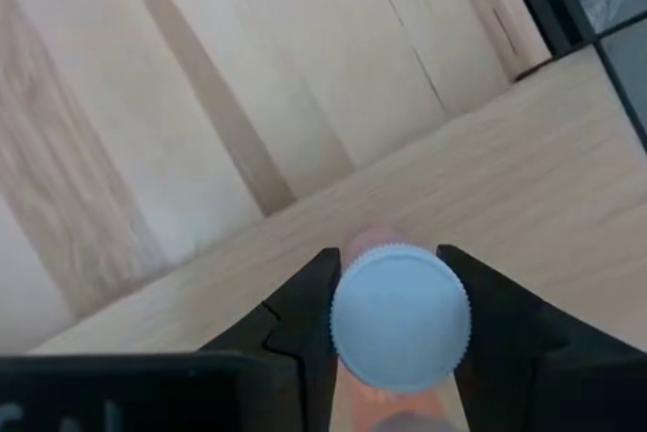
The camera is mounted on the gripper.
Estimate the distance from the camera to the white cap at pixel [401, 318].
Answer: 7.8 cm.
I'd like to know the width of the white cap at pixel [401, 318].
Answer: 2.5 cm.
